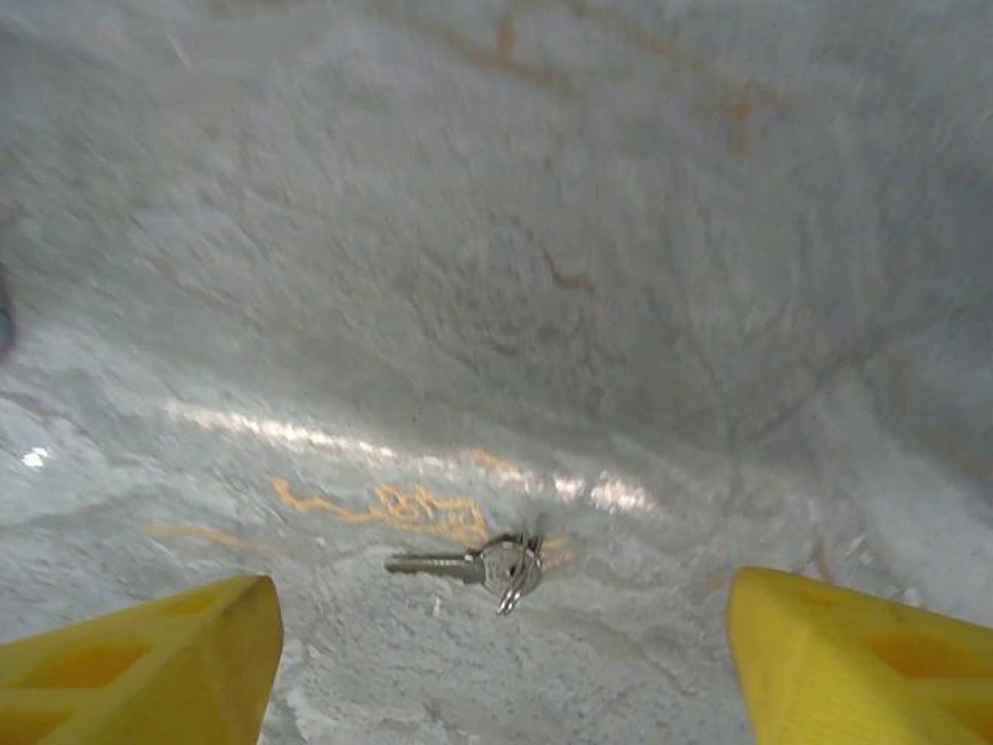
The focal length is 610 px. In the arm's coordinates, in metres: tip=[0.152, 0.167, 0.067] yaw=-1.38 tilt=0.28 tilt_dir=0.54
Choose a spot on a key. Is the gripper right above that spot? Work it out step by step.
Key: pixel (505, 562)
Where the gripper would land: (527, 474)
Offset right in the image ≈ -0.005 m
Offset up in the image ≈ -0.022 m
Image right, in the arm's axes = (cos(yaw), sin(yaw)) = (cos(-1.38), sin(-1.38)) = (0.190, -0.982)
Image up, in the arm's axes = (-sin(yaw), cos(yaw)) = (0.982, 0.190)
Move = offset right × image right + offset up × image up = -0.005 × (0.190, -0.982) + (-0.022) × (0.982, 0.190) = (-0.023, 0.001) m
Goal = tip + move = (0.152, 0.167) + (-0.023, 0.001) = (0.129, 0.168) m
Distance to move = √((-0.023)² + 0.001²) = 0.023 m
Lined up (within 0.02 m)? 0.023 ≥ 0.02, so no
